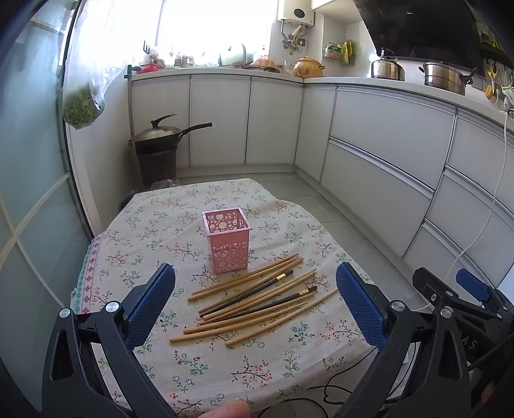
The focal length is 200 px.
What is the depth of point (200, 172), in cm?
138.2
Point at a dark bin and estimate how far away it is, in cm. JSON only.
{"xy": [157, 167], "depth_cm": 99.3}
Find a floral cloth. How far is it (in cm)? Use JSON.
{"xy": [192, 363], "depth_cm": 20.8}
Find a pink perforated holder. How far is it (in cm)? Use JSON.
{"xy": [229, 240], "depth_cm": 33.1}
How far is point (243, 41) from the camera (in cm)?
136.4
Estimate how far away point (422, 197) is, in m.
0.551
